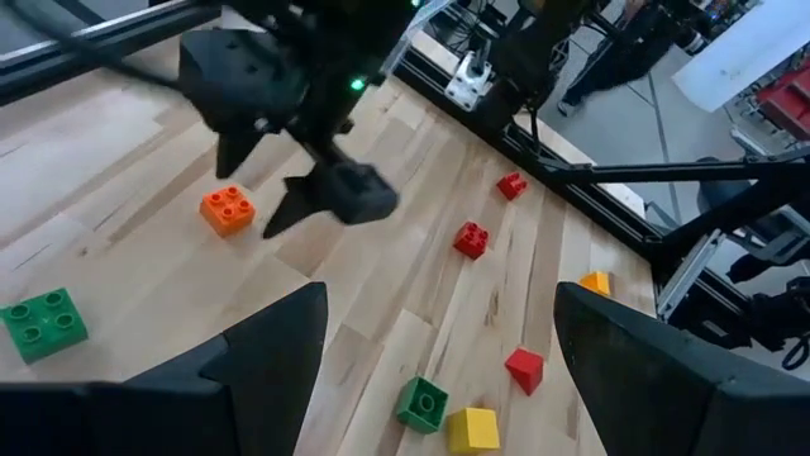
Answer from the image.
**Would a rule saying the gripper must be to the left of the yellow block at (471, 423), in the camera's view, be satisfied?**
yes

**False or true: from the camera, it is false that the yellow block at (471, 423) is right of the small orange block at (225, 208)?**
false

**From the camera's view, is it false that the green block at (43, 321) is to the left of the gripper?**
no

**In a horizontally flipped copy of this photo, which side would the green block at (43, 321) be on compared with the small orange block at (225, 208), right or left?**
right

